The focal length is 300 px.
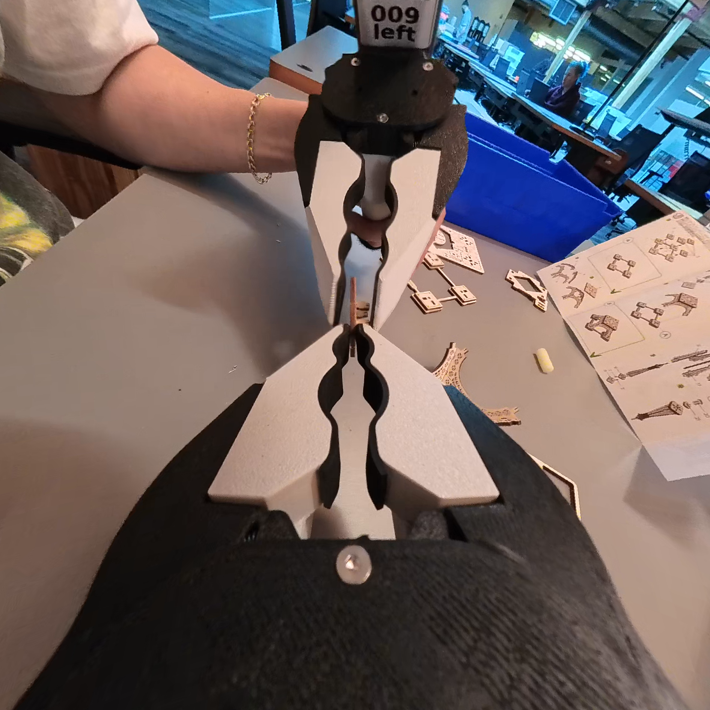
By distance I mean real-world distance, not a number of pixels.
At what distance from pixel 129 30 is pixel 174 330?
0.831ft

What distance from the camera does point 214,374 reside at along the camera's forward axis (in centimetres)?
18.1

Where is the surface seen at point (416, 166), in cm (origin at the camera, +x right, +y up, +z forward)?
(3.3, 10.0, 16.0)

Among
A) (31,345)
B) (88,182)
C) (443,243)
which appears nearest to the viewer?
(31,345)

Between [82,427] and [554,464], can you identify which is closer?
[82,427]

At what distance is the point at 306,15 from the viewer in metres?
3.40

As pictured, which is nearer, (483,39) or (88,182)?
(88,182)

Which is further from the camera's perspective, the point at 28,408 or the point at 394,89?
the point at 394,89

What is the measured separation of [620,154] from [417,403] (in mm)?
4137

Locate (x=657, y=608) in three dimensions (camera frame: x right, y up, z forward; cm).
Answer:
(18.7, -15.7, 18.9)

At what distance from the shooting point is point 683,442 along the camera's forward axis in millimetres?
259

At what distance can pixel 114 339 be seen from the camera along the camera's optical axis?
0.17 meters

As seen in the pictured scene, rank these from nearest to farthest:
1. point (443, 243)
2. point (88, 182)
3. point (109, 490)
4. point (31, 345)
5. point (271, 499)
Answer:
1. point (271, 499)
2. point (109, 490)
3. point (31, 345)
4. point (443, 243)
5. point (88, 182)

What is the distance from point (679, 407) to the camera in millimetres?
277

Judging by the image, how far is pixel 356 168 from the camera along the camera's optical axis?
162mm

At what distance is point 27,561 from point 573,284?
0.53 meters

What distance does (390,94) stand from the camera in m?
0.17

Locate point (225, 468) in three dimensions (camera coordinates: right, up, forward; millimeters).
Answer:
(-30, -26, 69)

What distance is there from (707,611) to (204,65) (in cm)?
380.1

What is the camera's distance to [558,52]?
473.6 centimetres

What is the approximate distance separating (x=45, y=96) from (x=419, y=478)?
1.396ft

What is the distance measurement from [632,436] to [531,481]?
320mm

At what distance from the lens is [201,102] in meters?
0.25
